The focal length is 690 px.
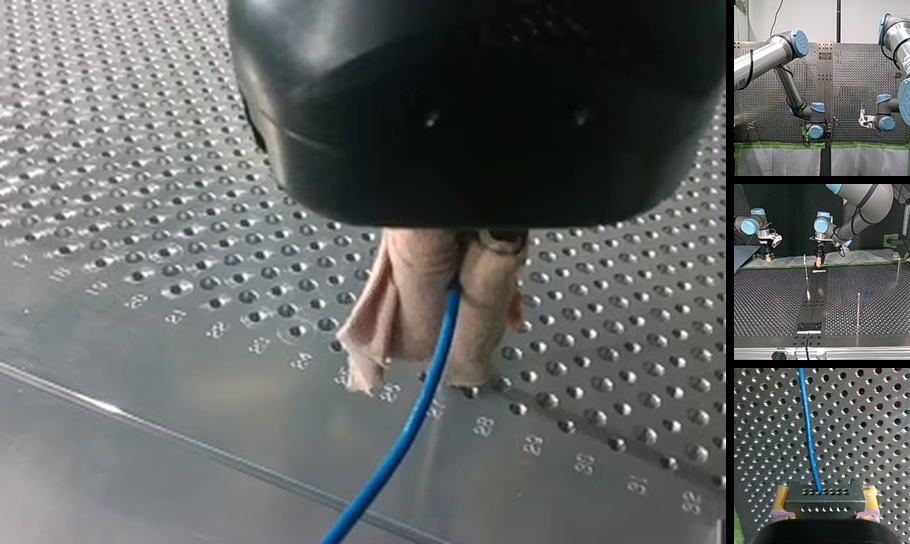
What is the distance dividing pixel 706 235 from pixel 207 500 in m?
0.306

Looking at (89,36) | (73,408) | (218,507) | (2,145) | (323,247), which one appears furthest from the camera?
(89,36)

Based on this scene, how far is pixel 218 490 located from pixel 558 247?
218mm

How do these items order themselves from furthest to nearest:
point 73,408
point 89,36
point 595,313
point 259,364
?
point 89,36 > point 595,313 > point 259,364 > point 73,408

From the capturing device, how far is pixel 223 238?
35.0cm

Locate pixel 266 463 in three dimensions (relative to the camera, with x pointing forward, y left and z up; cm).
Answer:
(24.7, 3.4, -6.9)

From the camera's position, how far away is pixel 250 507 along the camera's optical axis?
233mm

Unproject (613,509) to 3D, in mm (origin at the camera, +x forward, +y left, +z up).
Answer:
(241, -90, -85)

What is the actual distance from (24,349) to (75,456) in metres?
0.061

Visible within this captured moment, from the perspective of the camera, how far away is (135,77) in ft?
1.593

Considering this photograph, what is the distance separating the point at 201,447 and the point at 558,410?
140mm

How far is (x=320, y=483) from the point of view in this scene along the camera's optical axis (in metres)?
0.242

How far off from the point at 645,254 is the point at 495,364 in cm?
13.3

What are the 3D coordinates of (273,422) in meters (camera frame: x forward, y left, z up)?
(0.262, 0.034, -0.057)

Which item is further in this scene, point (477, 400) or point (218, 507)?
point (477, 400)

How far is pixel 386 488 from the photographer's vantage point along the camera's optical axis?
0.794 ft

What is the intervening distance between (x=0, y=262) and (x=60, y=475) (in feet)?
0.418

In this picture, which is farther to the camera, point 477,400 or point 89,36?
point 89,36

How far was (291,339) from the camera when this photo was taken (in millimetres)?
297

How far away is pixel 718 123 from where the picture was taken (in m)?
0.505

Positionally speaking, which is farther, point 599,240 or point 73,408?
point 599,240

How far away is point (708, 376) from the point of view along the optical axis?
0.969 feet

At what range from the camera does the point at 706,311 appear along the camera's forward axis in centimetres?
33.1
